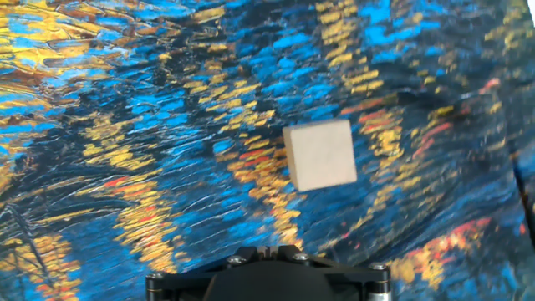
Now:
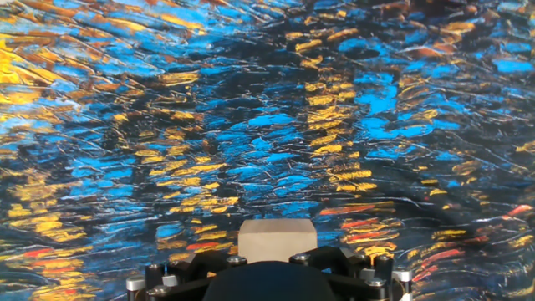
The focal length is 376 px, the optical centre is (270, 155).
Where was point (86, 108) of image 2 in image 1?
[133, 52]
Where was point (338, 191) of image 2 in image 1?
[353, 93]
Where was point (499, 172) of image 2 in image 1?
[473, 58]
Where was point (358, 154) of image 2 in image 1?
[365, 59]
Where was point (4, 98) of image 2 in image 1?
[56, 53]
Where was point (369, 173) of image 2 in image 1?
[376, 73]
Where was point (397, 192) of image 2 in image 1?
[399, 86]
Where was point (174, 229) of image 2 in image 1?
[227, 144]
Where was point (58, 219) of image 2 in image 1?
[128, 151]
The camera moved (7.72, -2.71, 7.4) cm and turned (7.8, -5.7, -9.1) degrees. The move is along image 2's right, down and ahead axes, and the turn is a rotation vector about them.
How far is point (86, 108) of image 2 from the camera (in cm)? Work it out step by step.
Match in image 1: (133, 52)
Lens distortion: small
Without the rotation = (133, 52) rotated by (-7.8, 5.7, 9.1) degrees = (190, 91)
Parallax in x = 190 − 86 = 104 px
Pixels from centre = 190 − 270 = -80 px
Depth = (focal length × move right − pixels from centre × move ahead) / parallax = (376 × 7.72 − (-80) × 7.4) / 104 = (2902.72 − (-592)) / 104 = 3494.72 / 104 = 33.6 cm
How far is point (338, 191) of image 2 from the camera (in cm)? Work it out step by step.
Match in image 1: (353, 93)
Lens distortion: small
Without the rotation = (353, 93) rotated by (-7.8, 5.7, 9.1) degrees = (397, 161)
Parallax in x = 397 − 338 = 59 px
Pixels from centre = 397 − 270 = 127 px
Depth = (focal length × move right − pixels from centre × move ahead) / parallax = (376 × 7.72 − 127 × 7.4) / 59 = (2902.72 − 939.8) / 59 = 1962.92 / 59 = 33.3 cm
